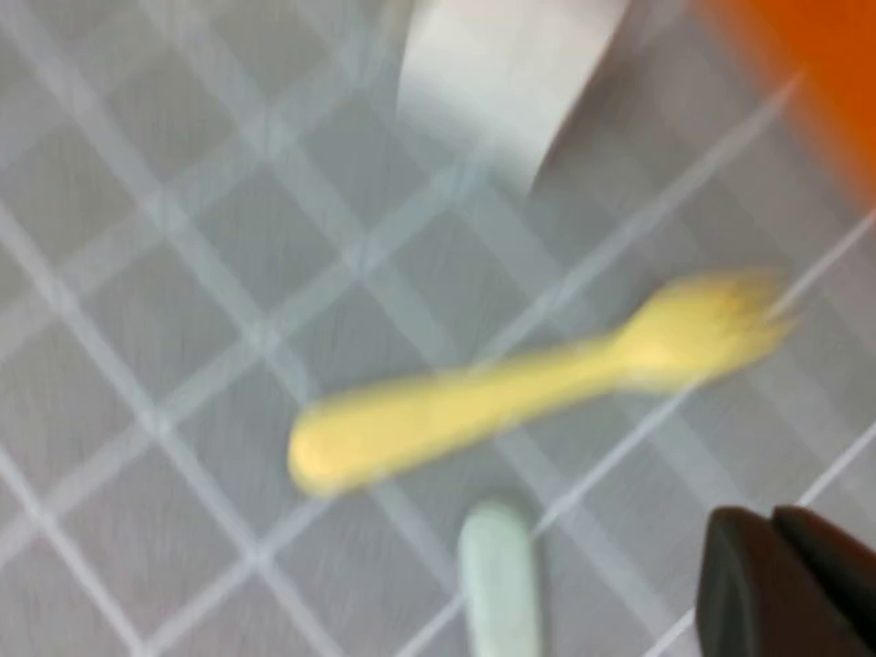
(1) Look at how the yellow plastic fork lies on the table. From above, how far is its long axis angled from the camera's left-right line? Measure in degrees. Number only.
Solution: 20
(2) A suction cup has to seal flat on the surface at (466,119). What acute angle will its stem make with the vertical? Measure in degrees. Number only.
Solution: 87
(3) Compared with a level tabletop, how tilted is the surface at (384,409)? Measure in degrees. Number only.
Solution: 3
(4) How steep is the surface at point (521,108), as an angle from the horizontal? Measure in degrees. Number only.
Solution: 62
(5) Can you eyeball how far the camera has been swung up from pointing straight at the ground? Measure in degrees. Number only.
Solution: 13
